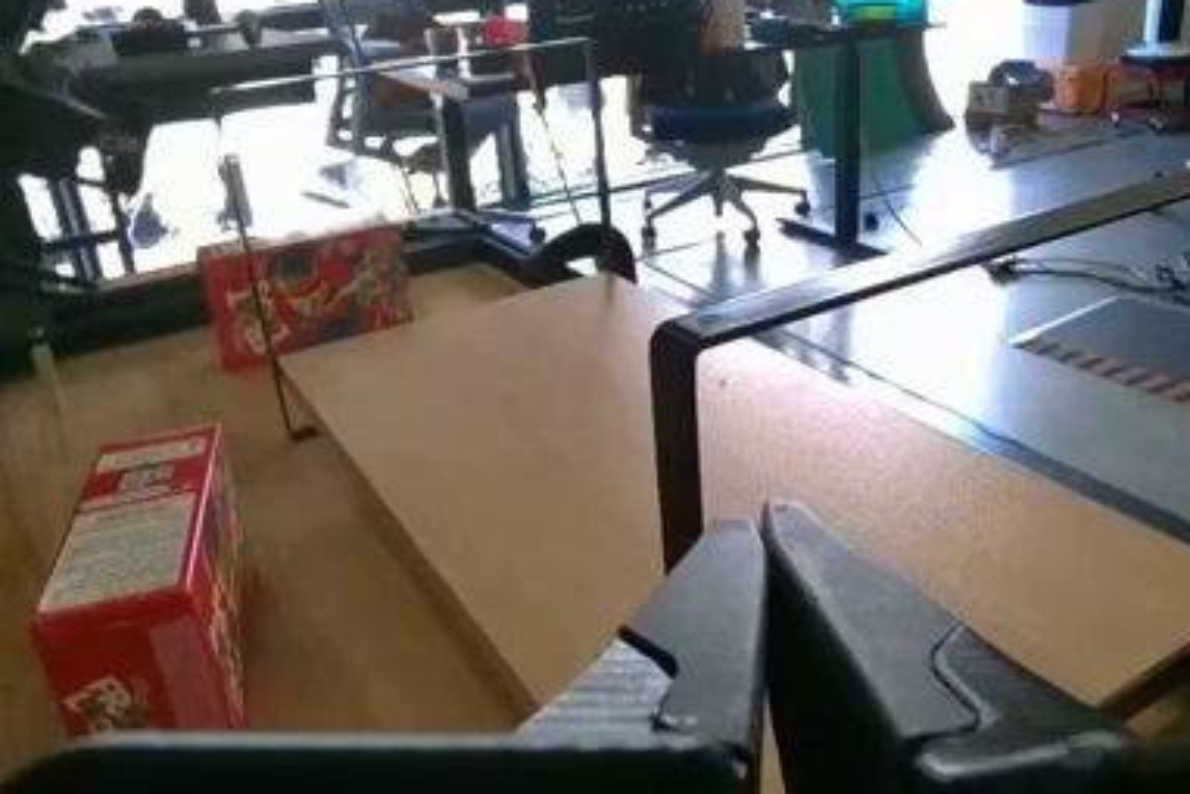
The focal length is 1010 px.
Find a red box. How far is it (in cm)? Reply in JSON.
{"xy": [331, 275], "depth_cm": 63.8}
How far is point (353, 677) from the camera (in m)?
0.357
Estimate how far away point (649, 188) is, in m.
3.857
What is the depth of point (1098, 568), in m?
0.312
